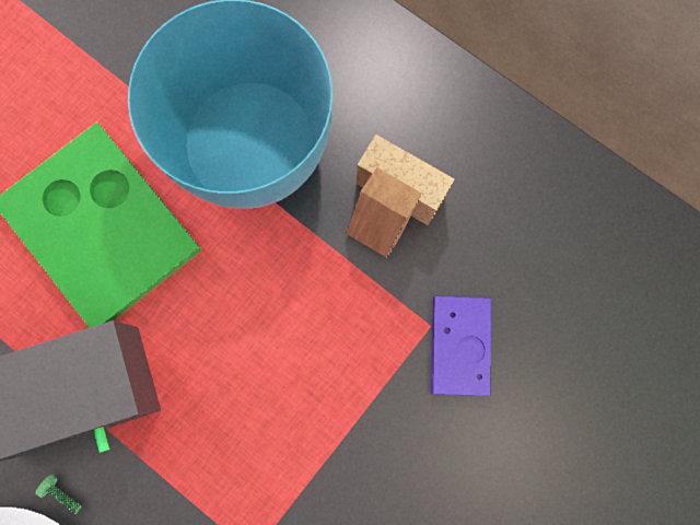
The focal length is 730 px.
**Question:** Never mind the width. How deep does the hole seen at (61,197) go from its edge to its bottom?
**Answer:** 0.4 inches.

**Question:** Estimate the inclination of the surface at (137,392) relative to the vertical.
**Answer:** 1°.

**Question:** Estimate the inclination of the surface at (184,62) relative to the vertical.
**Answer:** 9°.

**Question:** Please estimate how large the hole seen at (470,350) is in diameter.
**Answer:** 1.0 inches.

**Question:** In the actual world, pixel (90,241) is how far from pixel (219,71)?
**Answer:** 7.5 inches.

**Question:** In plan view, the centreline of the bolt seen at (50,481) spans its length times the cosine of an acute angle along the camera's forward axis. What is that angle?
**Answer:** 57°.

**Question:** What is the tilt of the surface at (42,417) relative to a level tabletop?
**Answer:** 0°.

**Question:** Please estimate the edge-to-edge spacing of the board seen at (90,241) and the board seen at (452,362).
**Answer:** 8.4 inches.

